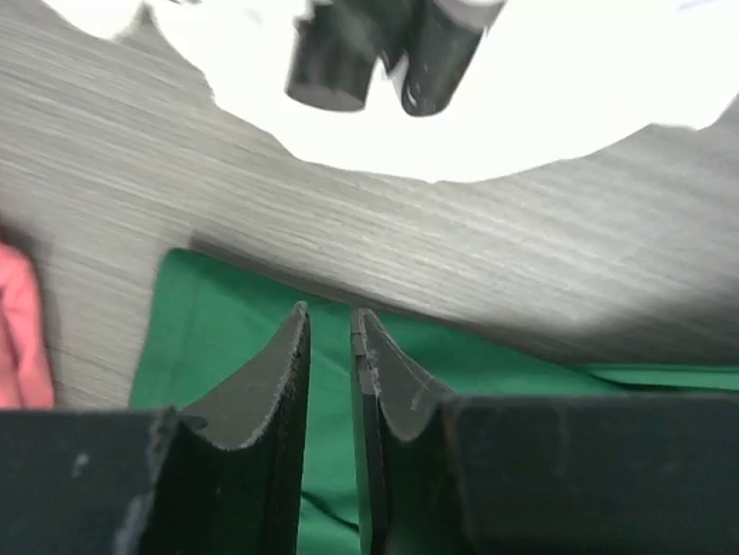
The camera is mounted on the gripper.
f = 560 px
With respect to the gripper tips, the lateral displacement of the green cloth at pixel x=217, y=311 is 6.1 centimeters left.
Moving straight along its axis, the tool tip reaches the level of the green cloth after 7.6 centimeters.
